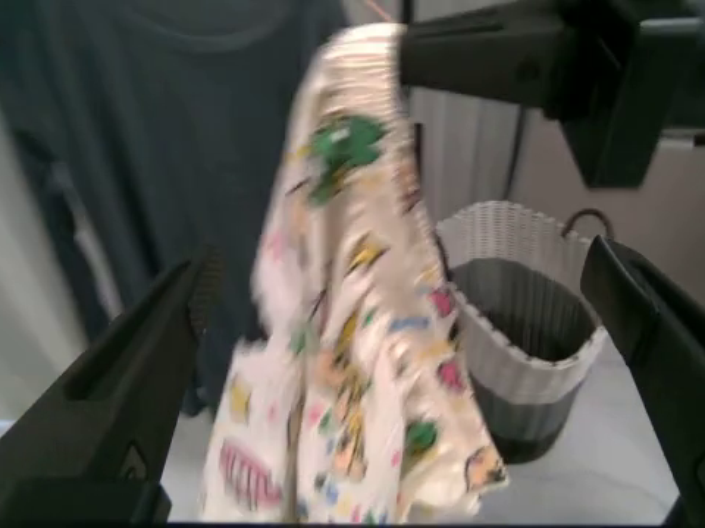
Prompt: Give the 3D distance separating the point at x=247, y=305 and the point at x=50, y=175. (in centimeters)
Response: 28.6

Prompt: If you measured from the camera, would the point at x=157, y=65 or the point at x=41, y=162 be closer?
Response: point at x=157, y=65

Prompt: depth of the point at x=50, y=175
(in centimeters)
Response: 58.8

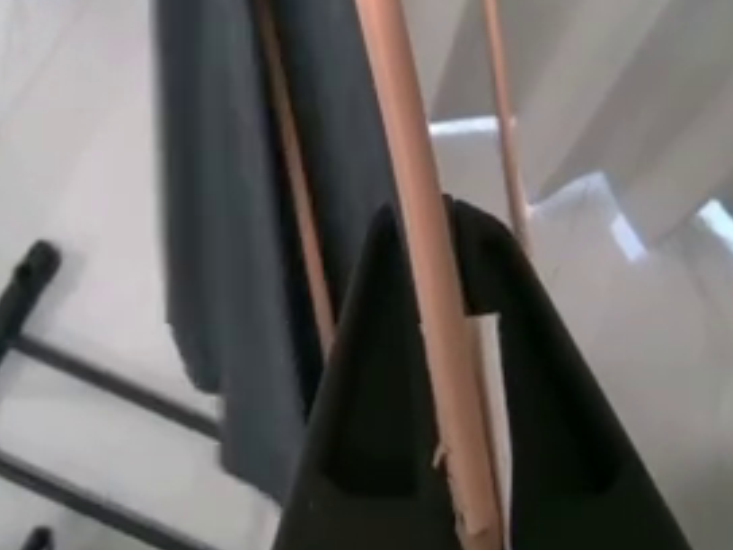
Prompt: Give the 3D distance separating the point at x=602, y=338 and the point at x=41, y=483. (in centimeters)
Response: 75.6

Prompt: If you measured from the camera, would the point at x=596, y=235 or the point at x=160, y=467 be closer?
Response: point at x=160, y=467

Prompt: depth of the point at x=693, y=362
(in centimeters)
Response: 122.5

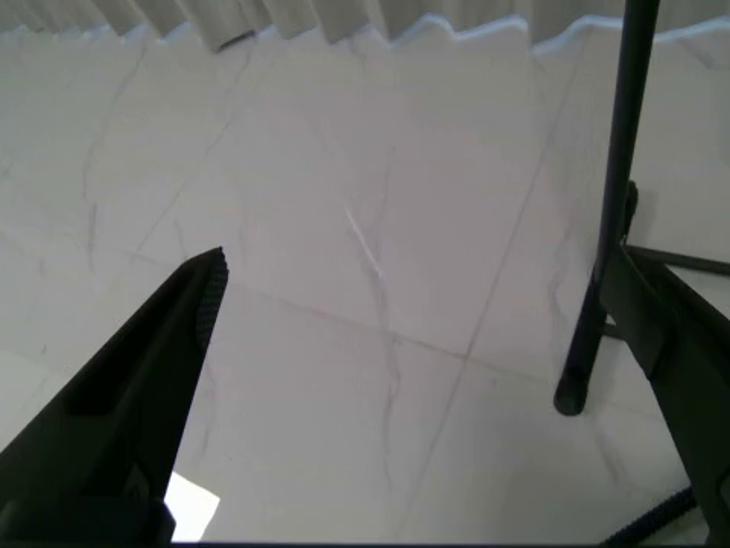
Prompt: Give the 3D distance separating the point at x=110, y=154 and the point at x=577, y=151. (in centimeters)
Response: 119.7

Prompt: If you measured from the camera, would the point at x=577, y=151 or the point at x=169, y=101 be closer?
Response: point at x=577, y=151

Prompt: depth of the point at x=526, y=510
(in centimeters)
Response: 64.9

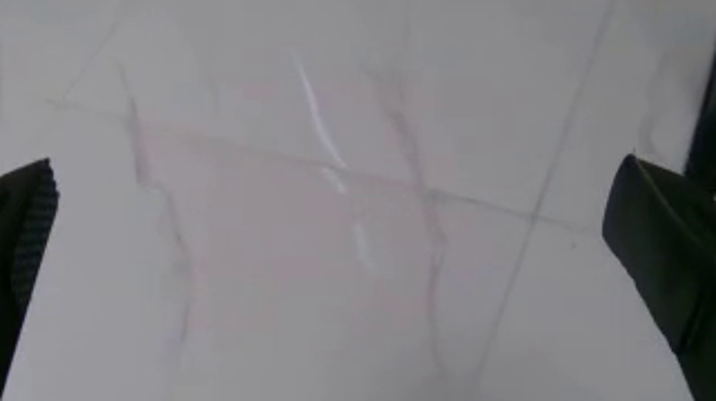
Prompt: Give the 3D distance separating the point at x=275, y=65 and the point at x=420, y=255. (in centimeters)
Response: 40.9

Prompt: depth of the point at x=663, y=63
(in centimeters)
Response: 99.4

